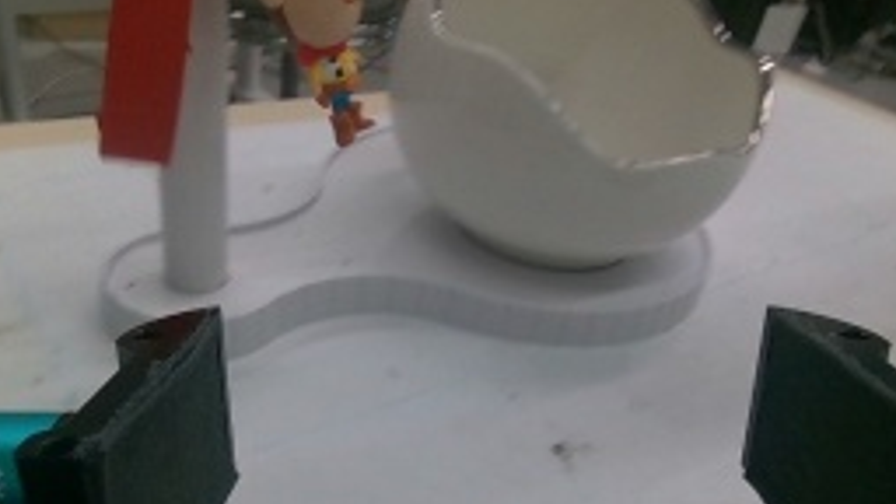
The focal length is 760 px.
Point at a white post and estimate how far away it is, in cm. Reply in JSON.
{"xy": [194, 176], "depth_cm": 22.3}
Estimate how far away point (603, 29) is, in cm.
31.4
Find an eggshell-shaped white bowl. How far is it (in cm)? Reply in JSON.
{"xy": [579, 96], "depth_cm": 32.9}
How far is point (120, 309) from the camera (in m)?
0.237
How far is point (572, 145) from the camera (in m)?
0.230
